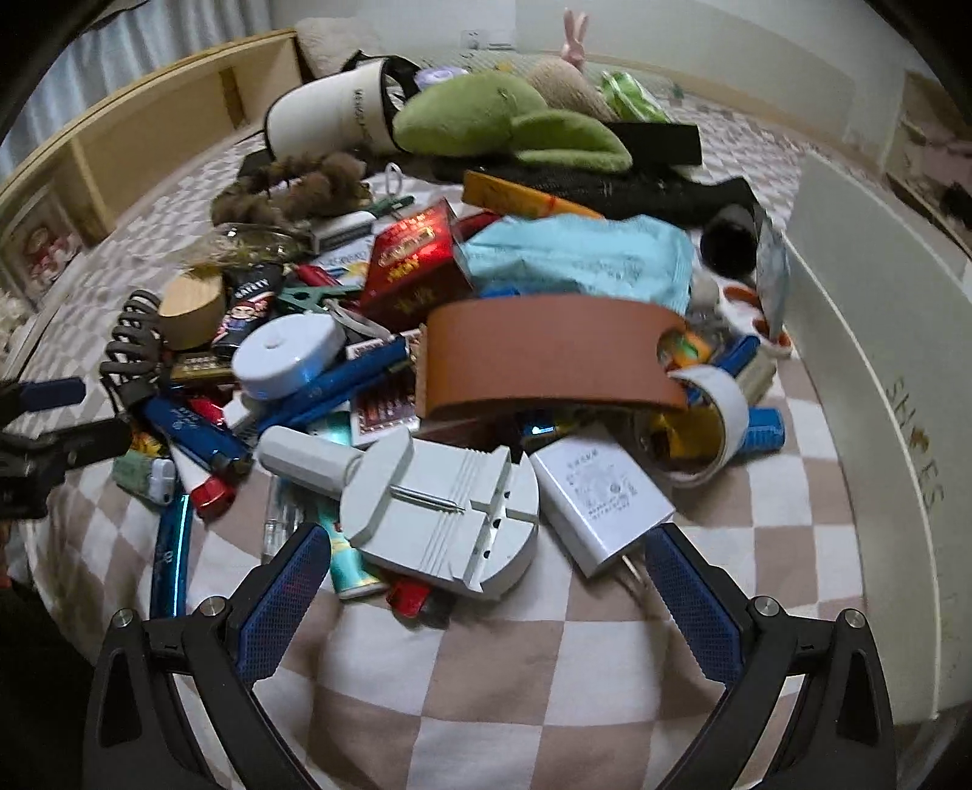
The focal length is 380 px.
Length of the brown leather strip (longest side)? Use cm.
9.0

What distance is the brown leather strip from the camera at? Use cm.
13.3

how far is it the piled clutter near 440,382 to the brown leather strip near 521,352
Use cm.
3.2

the depth at the piled clutter near 440,382? Use cm.
13.9

